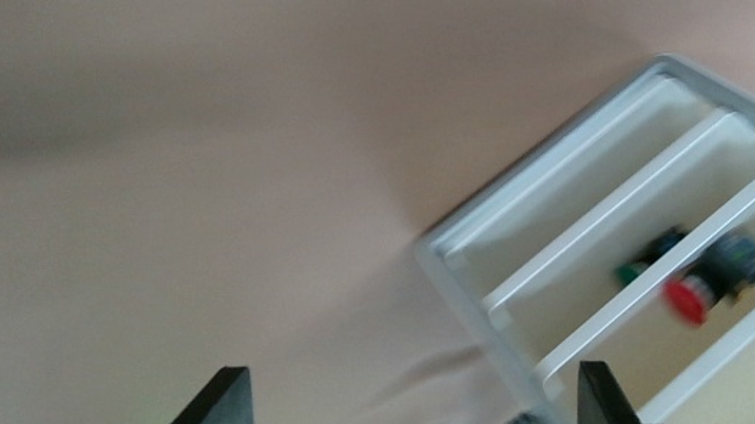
Question: lateral offset of the red-capped button at (x=692, y=300) from the gripper fingers, in m?
Answer: 0.184 m right.

Question: What's the z-distance of the red-capped button at (x=692, y=300) from the camera, in m?
Answer: 0.401 m.

